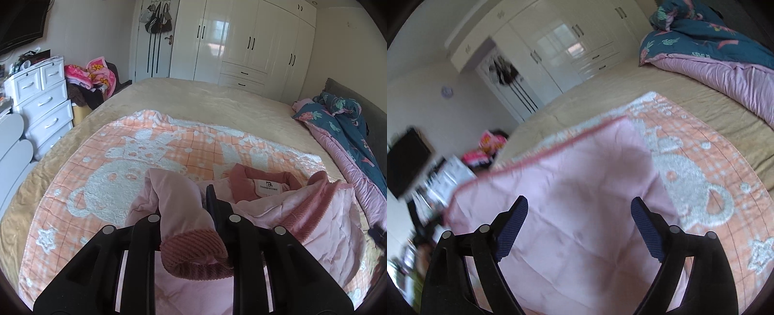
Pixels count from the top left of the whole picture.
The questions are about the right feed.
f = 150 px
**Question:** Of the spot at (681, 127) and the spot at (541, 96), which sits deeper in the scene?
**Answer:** the spot at (541, 96)

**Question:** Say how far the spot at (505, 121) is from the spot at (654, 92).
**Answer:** 317.4 centimetres

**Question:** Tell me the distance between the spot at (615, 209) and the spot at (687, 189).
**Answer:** 14.9 centimetres

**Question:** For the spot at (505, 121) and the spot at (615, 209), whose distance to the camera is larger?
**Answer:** the spot at (505, 121)

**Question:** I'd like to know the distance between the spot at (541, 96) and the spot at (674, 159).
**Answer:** 257.3 centimetres

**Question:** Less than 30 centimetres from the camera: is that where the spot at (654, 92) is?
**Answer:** no

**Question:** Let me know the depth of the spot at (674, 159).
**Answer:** 26.6 centimetres

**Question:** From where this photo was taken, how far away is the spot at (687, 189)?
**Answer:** 20.7 centimetres

